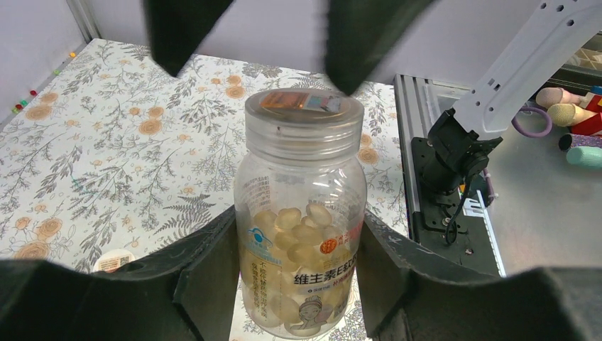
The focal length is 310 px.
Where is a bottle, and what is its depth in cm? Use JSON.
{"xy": [299, 181], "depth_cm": 9.5}
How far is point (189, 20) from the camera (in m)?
0.116
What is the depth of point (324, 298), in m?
0.117
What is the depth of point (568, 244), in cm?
50.0
